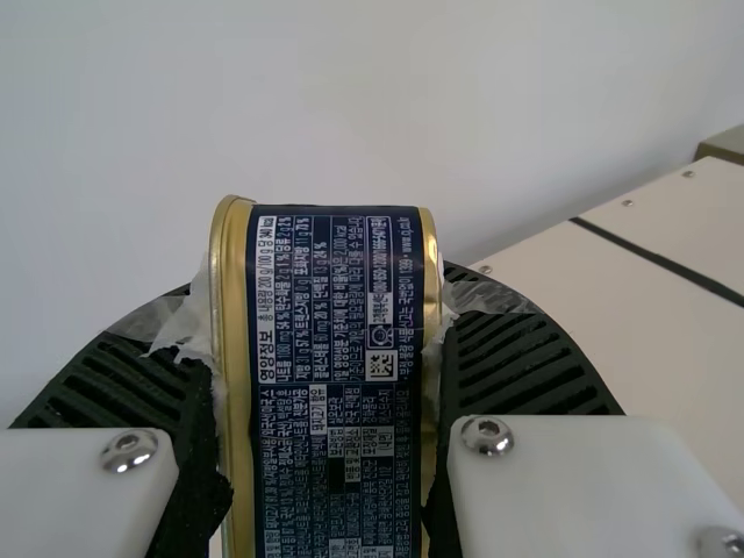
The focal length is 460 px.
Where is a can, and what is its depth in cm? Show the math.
Pixel: (327, 293)
Edge pixels: (223, 377), (424, 377)
Size in pixels = 424 - 223 = 201 px
Real size ≈ 4.4 cm
Distance = focal length * real size / size in pixels = 460 * 4.4 / 201 = 10.1 cm
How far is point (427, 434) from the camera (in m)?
0.103
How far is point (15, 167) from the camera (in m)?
0.330
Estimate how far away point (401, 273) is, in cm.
10.0
